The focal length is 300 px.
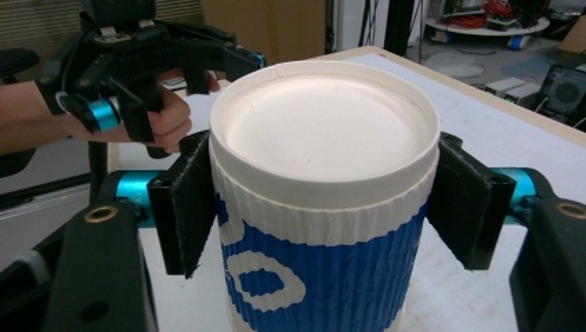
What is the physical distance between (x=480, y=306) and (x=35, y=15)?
2.481 m

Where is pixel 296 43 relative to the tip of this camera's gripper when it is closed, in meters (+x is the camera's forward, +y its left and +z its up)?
(1.797, -0.011, 0.782)

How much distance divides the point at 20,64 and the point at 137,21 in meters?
1.608

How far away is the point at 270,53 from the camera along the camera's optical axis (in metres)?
1.887

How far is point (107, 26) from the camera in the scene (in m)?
0.200

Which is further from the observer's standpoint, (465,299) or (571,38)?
(571,38)

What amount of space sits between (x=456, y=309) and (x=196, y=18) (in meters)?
2.505

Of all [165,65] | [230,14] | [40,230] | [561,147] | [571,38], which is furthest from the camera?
[571,38]

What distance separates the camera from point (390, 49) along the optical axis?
1375 mm

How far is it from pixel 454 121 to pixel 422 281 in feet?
0.866

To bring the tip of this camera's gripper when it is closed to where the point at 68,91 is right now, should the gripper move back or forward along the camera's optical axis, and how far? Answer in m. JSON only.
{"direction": "forward", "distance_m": 0.051}

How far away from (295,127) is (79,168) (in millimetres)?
1674

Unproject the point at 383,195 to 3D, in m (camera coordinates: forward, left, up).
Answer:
(0.066, -0.020, -0.007)

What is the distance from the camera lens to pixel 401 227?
0.251 ft

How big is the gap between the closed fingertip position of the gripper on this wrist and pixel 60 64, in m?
0.166

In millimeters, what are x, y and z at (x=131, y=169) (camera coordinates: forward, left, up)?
(370, 200, -5)

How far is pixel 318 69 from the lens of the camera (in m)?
0.102

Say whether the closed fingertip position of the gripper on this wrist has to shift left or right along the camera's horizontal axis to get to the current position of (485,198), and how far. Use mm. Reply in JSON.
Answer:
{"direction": "right", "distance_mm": 37}

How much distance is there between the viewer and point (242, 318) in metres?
0.101

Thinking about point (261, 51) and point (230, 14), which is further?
point (261, 51)

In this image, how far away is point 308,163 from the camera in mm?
71

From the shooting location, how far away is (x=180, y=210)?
7.6 centimetres

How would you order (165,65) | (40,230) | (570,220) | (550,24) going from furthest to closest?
(550,24) > (40,230) > (165,65) > (570,220)

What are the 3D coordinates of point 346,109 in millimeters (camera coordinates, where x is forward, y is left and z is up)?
(87, -15, 16)

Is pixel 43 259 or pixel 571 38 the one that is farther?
pixel 571 38

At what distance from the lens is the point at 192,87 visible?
0.792 feet

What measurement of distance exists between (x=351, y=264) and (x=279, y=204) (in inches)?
1.00
